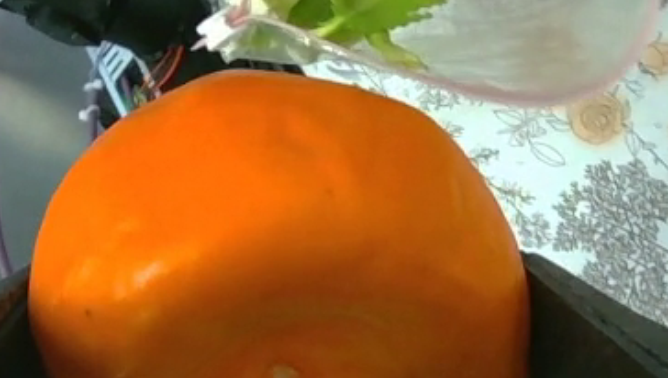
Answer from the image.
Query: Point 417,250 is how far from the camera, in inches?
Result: About 4.3in
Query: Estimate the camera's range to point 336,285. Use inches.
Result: About 4.1in
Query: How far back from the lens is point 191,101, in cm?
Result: About 11.5cm
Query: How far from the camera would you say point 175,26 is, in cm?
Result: About 57.0cm
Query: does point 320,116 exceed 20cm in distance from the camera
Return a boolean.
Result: False
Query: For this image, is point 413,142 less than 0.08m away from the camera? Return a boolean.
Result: False
